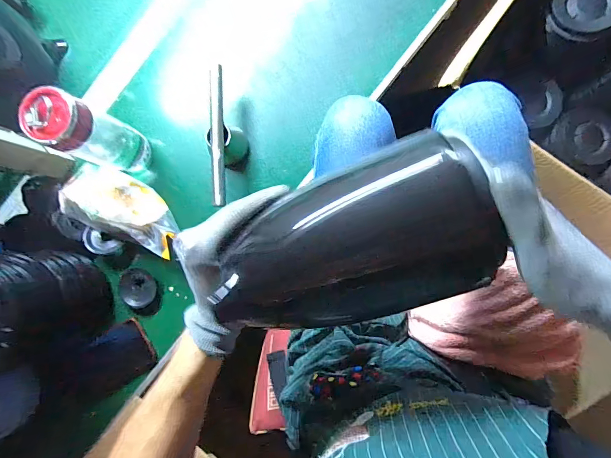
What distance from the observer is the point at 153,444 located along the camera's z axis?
30.2 cm

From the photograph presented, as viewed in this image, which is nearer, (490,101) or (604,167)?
(490,101)

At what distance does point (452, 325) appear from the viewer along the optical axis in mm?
438

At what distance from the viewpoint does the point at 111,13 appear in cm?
68.4

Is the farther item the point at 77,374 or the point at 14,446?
the point at 77,374

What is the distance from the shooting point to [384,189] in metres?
0.307

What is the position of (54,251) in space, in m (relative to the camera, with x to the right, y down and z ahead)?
(-0.388, 0.035, 0.565)

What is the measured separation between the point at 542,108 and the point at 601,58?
0.358 ft

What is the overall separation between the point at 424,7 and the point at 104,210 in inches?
22.32

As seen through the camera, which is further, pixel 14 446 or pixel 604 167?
pixel 604 167

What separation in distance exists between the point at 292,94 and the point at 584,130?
548 millimetres

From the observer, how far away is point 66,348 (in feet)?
2.121

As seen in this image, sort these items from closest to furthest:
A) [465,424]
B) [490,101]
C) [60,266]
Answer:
[465,424], [490,101], [60,266]

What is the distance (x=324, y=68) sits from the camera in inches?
22.10

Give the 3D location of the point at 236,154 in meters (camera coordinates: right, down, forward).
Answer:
(-0.102, -0.111, 0.537)

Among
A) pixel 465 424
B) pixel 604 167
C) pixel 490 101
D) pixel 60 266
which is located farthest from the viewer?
pixel 604 167

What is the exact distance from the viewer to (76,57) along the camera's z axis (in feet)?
2.113

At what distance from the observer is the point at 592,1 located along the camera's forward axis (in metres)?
0.577

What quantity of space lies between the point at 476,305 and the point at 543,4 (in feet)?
1.799

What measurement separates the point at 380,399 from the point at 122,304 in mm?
425

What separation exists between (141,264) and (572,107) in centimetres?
80.9

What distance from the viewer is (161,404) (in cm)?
31.2

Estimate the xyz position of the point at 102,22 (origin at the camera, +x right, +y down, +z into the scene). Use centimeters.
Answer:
(-37.2, -38.0, 67.4)
